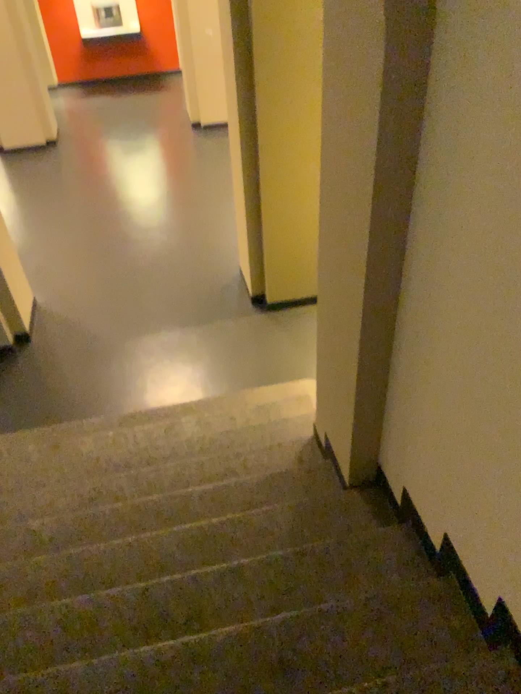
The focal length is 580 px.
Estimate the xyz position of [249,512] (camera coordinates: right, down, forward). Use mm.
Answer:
(-43, 769, 2576)

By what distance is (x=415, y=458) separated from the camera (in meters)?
2.10

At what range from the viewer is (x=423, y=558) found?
212 centimetres

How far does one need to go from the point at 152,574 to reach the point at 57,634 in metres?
0.39

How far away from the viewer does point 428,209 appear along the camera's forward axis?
1646 millimetres

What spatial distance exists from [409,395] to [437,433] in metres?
0.22

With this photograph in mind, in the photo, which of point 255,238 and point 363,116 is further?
point 255,238

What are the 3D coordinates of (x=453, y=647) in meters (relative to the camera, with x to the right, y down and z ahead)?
(0.57, 0.92, 1.72)

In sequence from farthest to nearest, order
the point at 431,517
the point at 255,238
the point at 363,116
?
the point at 255,238
the point at 431,517
the point at 363,116

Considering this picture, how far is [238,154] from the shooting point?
14.4ft

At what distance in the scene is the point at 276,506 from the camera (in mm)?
2592

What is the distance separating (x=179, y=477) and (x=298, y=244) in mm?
2412

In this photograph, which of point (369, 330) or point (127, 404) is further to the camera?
point (127, 404)

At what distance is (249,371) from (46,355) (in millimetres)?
1711

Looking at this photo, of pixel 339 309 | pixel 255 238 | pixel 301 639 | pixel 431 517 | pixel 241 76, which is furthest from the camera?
pixel 255 238

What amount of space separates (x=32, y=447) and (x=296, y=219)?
2554mm

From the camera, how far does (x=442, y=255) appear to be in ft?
5.28

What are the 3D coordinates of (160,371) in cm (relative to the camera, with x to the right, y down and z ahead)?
(-78, 25, 457)

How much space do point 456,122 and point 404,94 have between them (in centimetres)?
20

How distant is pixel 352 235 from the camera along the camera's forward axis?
76.6 inches

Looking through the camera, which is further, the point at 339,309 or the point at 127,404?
the point at 127,404

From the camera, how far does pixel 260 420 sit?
3629mm

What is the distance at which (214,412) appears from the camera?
3928 millimetres
